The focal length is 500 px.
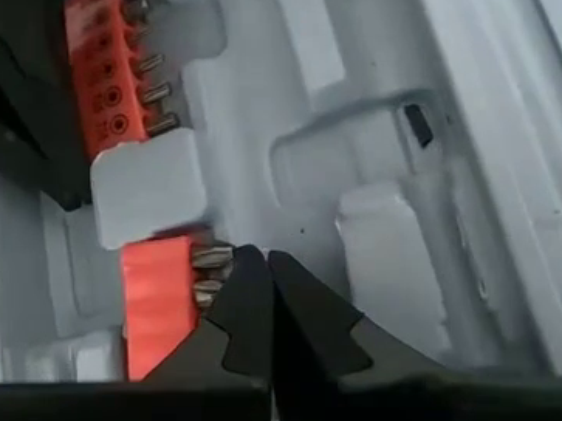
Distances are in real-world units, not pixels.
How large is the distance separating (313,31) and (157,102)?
0.132ft

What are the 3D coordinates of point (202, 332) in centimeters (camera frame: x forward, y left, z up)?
(7.0, 1.1, -1.7)

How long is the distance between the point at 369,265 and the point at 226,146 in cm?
4.0

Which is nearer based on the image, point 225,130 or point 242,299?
point 242,299

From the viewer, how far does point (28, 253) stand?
127mm

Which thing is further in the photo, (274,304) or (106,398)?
(274,304)

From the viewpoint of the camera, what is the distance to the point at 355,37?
0.111 m

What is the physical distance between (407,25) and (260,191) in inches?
1.84

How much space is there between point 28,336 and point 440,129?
10.8 centimetres

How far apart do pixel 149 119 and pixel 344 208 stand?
0.164ft

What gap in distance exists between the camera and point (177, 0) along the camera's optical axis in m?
0.124

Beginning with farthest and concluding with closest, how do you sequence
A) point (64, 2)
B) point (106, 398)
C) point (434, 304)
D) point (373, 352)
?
point (64, 2)
point (434, 304)
point (373, 352)
point (106, 398)

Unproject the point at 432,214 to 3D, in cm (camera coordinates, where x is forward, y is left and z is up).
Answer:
(10.1, -2.9, -0.1)

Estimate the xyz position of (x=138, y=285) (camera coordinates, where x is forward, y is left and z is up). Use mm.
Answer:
(107, 31, -16)

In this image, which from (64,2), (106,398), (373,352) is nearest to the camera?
(106,398)

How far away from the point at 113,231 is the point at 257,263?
3.7 cm

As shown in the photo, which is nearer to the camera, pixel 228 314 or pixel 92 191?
pixel 228 314

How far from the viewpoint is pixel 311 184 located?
0.109 meters

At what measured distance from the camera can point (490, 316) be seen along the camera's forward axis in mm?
96

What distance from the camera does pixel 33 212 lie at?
0.130 meters

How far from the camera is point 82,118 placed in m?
0.117

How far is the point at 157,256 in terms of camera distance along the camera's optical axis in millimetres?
107

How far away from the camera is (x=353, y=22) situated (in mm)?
112
